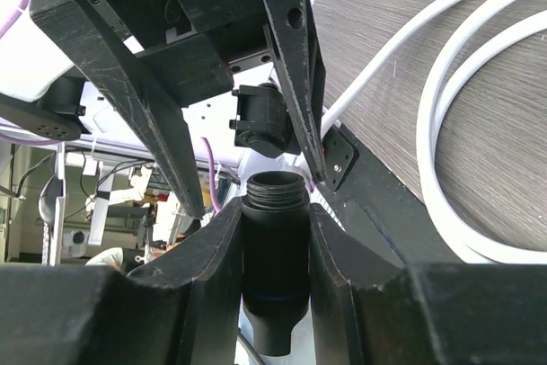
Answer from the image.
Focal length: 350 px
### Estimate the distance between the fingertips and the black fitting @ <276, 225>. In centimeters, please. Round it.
It's 3 centimeters.

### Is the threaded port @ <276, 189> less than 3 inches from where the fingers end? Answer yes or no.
Yes.

